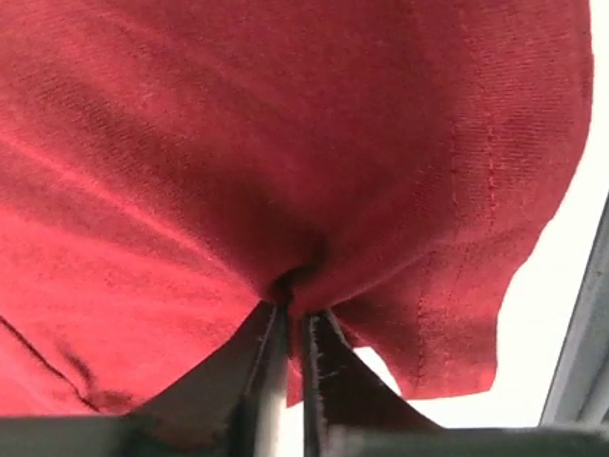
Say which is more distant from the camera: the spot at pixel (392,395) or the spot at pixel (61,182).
spot at pixel (61,182)
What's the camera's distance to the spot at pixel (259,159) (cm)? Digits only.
10.7
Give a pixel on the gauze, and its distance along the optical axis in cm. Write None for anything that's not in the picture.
None
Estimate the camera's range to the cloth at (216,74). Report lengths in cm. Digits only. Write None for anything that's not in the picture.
9.4
